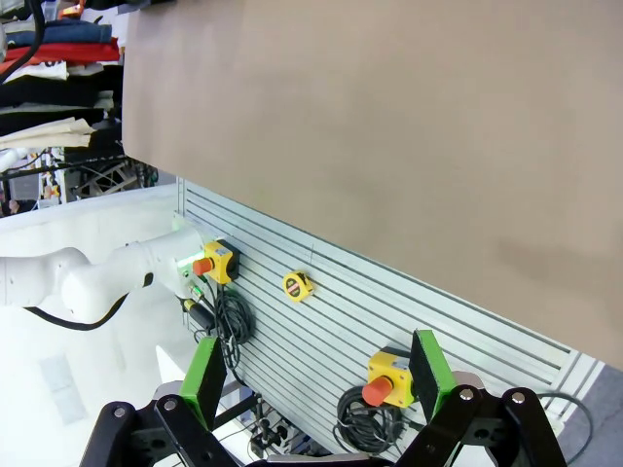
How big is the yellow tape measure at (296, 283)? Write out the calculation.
Physical size ≈ 6.1 cm
Opposite edges: (289, 272), (306, 298)
Apparent size = √((306 - 289)² + (298 - 272)²) = 31 px
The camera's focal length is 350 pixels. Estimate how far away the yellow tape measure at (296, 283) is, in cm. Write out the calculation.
Depth = focal length × physical size / apparent size = 350 × 6.1 / 31 = 68.9 cm
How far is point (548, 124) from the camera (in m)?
0.245
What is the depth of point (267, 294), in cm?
79.4
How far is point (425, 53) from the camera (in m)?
0.303
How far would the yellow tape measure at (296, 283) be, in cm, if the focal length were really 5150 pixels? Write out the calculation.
Depth = focal length × physical size / apparent size = 5150 × 6.1 / 31 = 1013.4 cm
